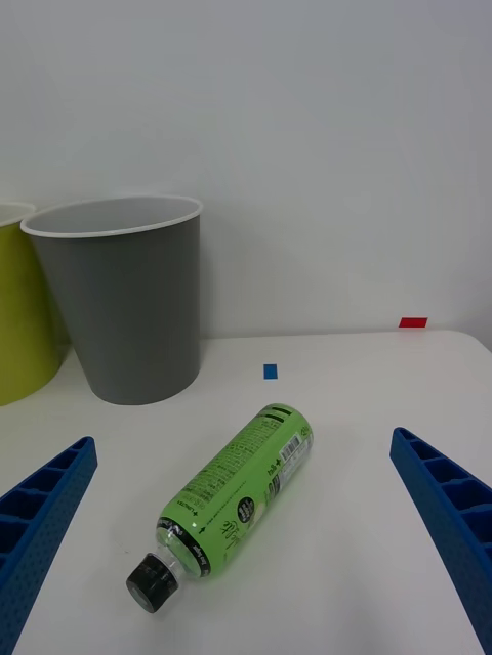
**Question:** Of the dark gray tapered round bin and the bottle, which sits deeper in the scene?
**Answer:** The dark gray tapered round bin lies farther out.

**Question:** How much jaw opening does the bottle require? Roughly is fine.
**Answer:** Around 62 mm across.

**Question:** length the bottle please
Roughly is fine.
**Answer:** I'd put the bottle at 206 mm.

